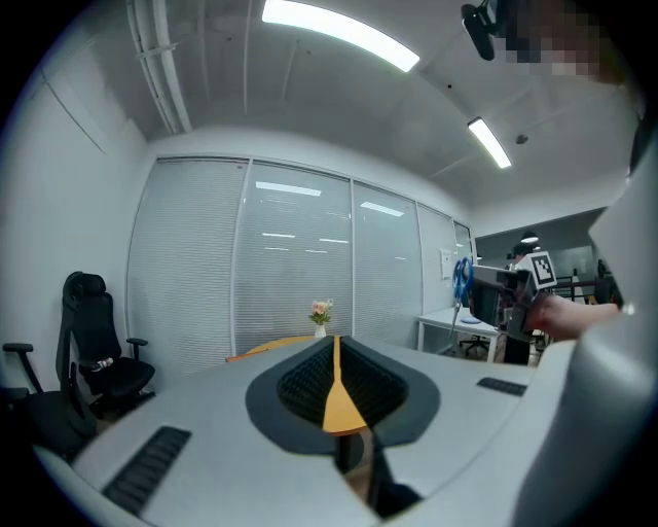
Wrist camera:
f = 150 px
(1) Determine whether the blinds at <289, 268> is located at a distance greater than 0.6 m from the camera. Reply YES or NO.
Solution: YES
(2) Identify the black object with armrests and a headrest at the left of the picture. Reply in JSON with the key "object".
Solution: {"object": "office chair"}
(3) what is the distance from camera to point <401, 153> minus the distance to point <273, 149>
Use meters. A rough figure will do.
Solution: 0.7
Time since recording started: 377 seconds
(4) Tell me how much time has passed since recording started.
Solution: 377 seconds
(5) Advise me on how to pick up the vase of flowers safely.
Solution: Grip the vase body gently, keeping it upright.
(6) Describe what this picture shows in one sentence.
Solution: A fisheye view of a bright office shows pale desks, black chairs on the left, glass partitions with blinds, a small vase of flowers, and a hand-held gripper device on the right near a blue-handled tool.
